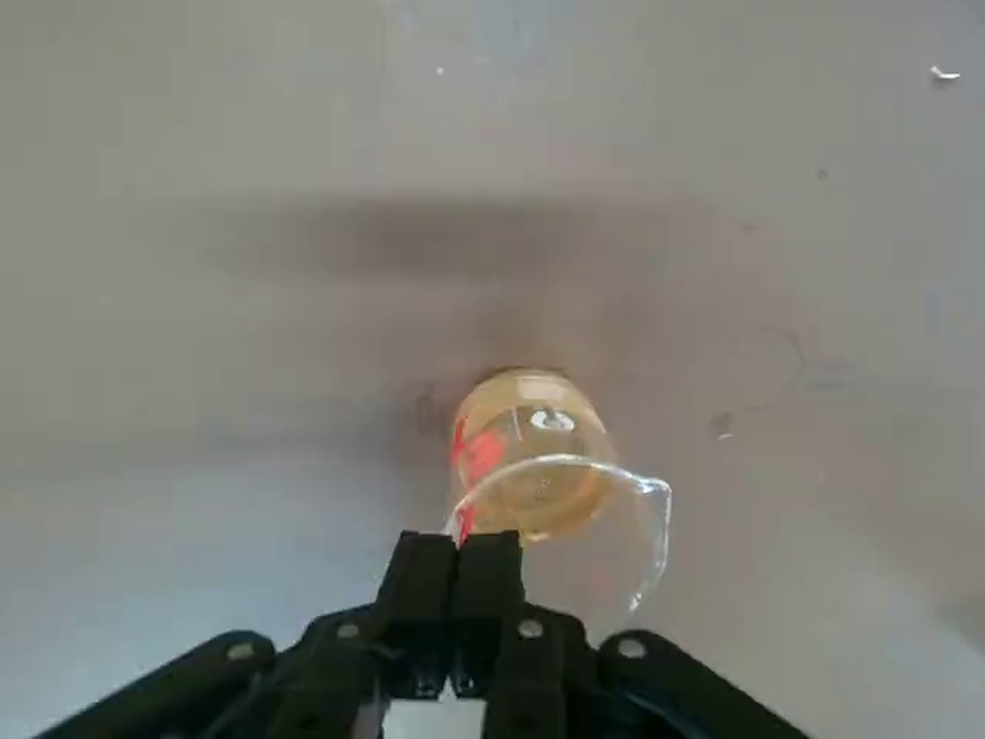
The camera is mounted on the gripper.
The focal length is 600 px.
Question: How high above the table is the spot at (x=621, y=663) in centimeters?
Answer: 18.9

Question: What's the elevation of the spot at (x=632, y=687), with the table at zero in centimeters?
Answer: 19.3

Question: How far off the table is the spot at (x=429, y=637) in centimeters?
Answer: 17.6

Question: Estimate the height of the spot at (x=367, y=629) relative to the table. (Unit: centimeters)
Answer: 17.7

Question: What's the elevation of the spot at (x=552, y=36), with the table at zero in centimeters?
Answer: 0.0

